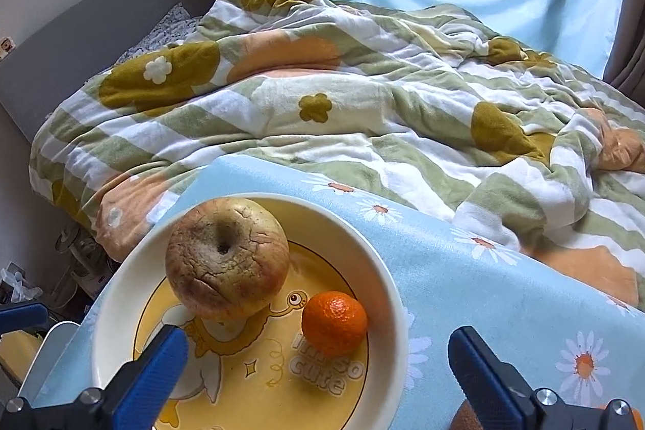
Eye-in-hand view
If you reflected this image in a mirror held along its side edge, would the reflection show the wrinkled brown apple to the right or left of the dimpled small mandarin near 335,323?
Answer: right
Which sits closer to the frame's right border: the wrinkled brown apple or the dimpled small mandarin near 335,323?
Answer: the dimpled small mandarin
